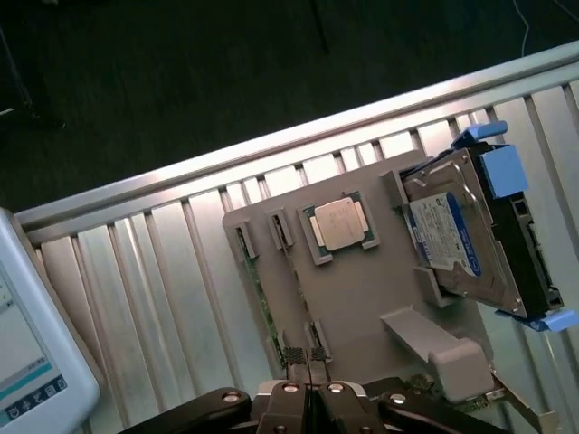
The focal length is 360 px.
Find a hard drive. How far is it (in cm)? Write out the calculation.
Position in the image: (469, 219)
Edges: (451, 152), (498, 309)
Apparent size = √((498 - 451)² + (309 - 152)²) = 164 px
True size ≈ 10.2 cm
Distance from the camera = focal length · true size / apparent size = 360 · 10.2 / 164 = 22.4 cm
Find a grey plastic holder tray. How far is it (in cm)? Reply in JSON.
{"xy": [363, 285], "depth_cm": 34.2}
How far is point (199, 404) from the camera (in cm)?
9.4
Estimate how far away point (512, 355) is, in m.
0.345
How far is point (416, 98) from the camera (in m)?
0.356
